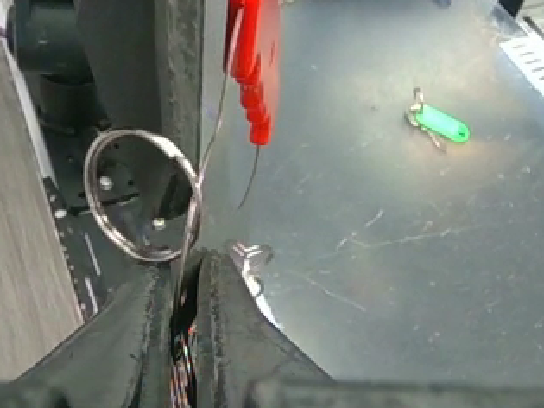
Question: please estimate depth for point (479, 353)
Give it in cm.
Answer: The depth is 55.4 centimetres.

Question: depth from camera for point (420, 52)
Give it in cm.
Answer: Maybe 74.2 centimetres.

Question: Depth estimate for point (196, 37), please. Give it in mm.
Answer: 124 millimetres, roughly.

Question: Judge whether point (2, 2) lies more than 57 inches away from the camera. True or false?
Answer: false

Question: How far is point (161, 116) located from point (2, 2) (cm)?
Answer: I'd say 65.7 centimetres.

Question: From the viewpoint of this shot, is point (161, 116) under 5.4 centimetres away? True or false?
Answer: false

